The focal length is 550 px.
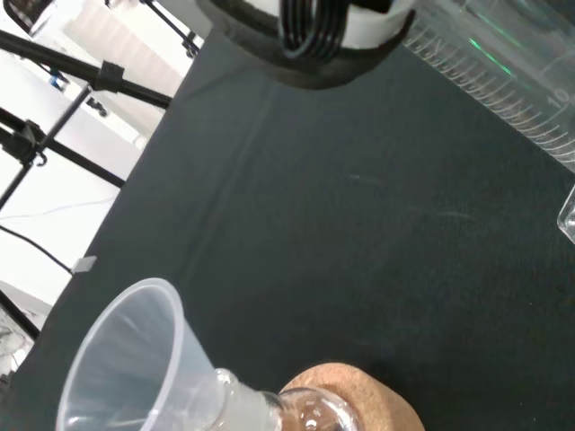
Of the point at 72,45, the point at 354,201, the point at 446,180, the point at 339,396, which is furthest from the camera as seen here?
the point at 72,45

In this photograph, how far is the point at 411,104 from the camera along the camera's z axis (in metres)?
0.376

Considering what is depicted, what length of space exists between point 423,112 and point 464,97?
0.028 metres

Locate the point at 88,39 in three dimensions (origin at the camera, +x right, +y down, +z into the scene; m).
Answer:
(-0.916, -0.810, 2.521)

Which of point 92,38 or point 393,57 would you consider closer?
point 393,57

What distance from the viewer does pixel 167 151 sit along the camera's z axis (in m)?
0.652

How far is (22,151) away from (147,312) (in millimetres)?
716

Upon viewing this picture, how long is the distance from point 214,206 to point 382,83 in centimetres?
18.3

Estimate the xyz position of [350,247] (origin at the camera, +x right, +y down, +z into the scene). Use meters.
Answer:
(0.037, 0.019, 0.337)

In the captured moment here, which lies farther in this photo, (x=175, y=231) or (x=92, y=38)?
(x=92, y=38)

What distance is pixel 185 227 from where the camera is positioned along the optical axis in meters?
0.509

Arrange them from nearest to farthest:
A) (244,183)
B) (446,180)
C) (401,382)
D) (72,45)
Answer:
1. (401,382)
2. (446,180)
3. (244,183)
4. (72,45)

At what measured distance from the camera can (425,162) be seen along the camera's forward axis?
33.4cm

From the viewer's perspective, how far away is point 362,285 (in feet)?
1.023

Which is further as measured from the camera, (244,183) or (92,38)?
(92,38)

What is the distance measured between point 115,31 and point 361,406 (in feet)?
8.959

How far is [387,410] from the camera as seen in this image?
222 millimetres

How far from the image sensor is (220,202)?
48.7 centimetres

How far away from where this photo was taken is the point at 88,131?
2.543 meters

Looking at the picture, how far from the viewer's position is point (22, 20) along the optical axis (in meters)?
3.132

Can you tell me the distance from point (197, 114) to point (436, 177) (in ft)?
1.303

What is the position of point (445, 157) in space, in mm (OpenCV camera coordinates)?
(91, -35, 325)

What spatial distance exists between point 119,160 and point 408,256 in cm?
246.3
